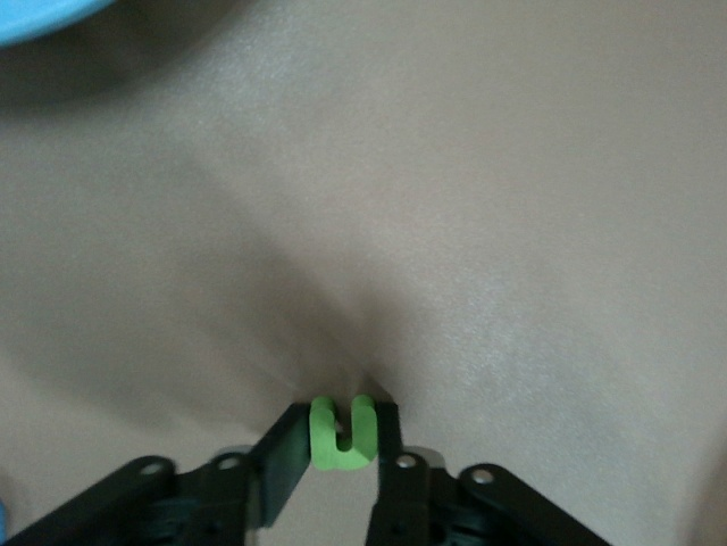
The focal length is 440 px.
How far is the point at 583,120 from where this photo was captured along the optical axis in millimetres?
141

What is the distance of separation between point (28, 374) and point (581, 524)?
0.546ft

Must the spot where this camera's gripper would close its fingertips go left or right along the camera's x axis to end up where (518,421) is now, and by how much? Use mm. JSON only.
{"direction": "right", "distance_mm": 66}

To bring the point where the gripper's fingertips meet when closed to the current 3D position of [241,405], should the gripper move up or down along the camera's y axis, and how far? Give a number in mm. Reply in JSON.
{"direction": "up", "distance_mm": 18}

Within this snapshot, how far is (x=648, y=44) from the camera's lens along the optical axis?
0.451ft

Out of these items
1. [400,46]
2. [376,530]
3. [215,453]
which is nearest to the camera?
[376,530]

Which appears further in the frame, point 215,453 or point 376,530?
point 215,453

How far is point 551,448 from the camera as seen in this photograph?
16.6 cm

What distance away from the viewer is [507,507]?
0.320 ft

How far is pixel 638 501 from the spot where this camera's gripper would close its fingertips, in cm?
12.2

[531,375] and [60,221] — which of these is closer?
[60,221]

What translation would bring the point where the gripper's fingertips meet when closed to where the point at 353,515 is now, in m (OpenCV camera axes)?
(0.005, 0.027, 0.001)

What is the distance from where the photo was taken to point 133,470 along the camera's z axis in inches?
4.43

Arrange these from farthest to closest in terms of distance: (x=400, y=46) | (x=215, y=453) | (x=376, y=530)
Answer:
(x=215, y=453) > (x=400, y=46) > (x=376, y=530)

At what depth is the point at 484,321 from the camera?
152 millimetres

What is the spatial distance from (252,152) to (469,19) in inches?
3.03

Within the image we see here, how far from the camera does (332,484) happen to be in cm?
16.1

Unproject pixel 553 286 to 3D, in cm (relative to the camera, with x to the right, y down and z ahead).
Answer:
(6.5, 0.3, 15.2)

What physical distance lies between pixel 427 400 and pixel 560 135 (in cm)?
10.0

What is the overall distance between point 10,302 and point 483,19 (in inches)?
6.75

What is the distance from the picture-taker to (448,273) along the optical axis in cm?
14.8

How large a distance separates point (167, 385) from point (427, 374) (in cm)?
8.9

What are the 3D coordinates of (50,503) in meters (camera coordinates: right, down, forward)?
(-0.112, 0.080, 0.154)

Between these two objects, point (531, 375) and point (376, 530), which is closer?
point (376, 530)

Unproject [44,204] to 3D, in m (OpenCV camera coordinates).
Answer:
(-0.098, -0.022, 0.133)

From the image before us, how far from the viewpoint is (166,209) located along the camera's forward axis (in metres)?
0.136

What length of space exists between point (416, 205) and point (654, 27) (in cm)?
9.2
